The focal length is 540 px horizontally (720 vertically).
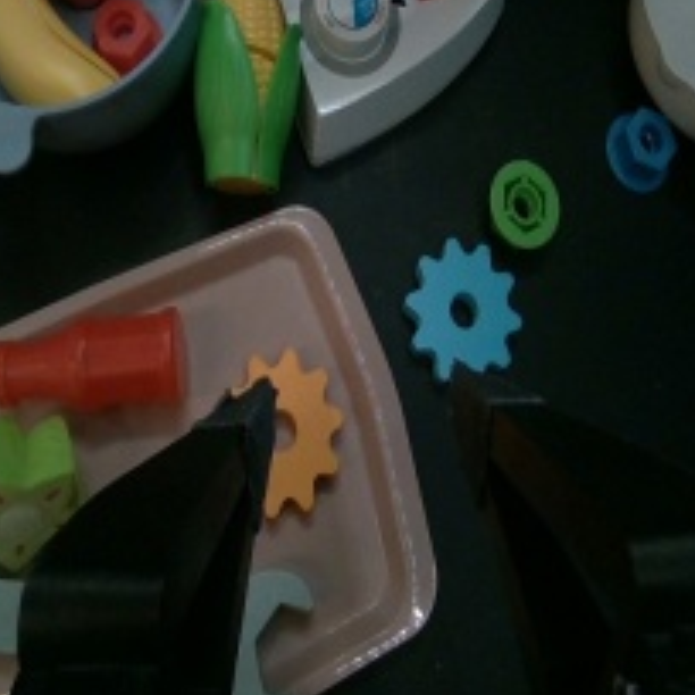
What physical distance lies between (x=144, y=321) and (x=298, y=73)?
107mm

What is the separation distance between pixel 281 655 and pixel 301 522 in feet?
0.131

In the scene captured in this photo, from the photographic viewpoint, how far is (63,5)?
0.247m

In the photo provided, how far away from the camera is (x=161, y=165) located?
250 mm

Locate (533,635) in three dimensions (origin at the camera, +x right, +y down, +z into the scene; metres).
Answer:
(0.036, 0.042, 0.105)

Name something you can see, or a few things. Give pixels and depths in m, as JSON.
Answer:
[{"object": "blue gear", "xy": [461, 308], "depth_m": 0.254}, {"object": "orange gear", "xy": [301, 437], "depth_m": 0.227}, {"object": "pink tray", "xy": [359, 597], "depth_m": 0.224}, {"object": "toy iron", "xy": [393, 22], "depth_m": 0.250}, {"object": "red cylinder", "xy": [90, 362], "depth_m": 0.207}]

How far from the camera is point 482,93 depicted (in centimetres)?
27.8

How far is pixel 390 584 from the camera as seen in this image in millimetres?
226

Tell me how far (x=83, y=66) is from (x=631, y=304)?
0.267 metres

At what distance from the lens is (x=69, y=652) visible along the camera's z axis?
7.0 centimetres

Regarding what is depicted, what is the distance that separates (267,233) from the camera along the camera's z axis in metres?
0.243

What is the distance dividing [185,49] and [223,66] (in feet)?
0.058

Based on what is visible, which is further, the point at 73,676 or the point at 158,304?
the point at 158,304

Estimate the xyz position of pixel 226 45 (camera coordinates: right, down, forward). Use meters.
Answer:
(-0.051, -0.095, 0.220)

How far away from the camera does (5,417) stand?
0.206 meters

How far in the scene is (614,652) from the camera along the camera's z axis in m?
0.077

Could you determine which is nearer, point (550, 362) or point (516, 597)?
point (516, 597)

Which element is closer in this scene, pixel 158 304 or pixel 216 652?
pixel 216 652
